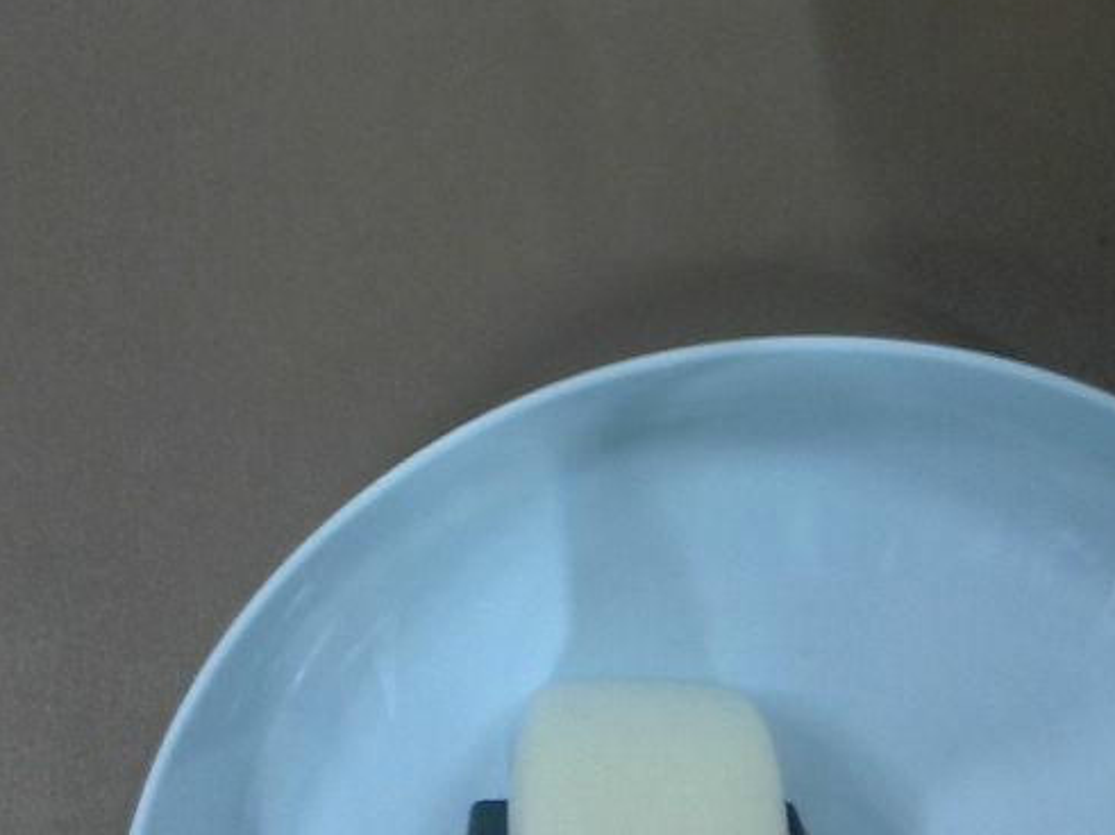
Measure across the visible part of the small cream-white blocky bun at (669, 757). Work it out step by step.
Actual size ≈ 3.3 cm
Edges: (514, 757), (773, 757)
Apparent size = 773 − 514 = 259 px
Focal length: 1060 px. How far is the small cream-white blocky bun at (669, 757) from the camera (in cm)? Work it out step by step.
Depth = focal length × actual size ÷ apparent size = 1060 × 3.3 ÷ 259 = 13.5 cm
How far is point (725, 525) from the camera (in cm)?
15.1
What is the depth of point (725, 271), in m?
0.152
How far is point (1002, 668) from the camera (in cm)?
15.0
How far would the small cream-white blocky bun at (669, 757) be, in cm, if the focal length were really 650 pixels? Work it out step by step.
Depth = focal length × actual size ÷ apparent size = 650 × 3.3 ÷ 259 = 8.3 cm
